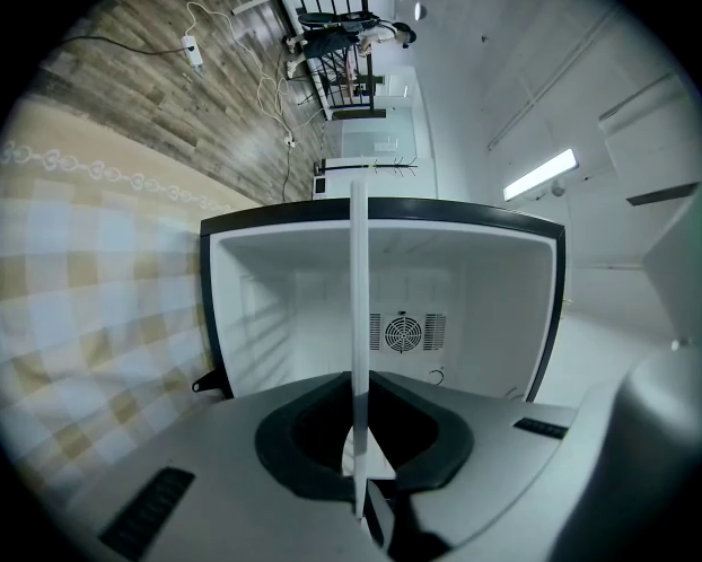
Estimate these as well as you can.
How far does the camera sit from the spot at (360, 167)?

roughly 2.80 m

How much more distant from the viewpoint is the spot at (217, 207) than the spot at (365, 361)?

roughly 0.12 m

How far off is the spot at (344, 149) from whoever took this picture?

roughly 2.91 m

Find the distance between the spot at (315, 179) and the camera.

roughly 2.68 m

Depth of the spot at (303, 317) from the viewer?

roughly 0.29 m

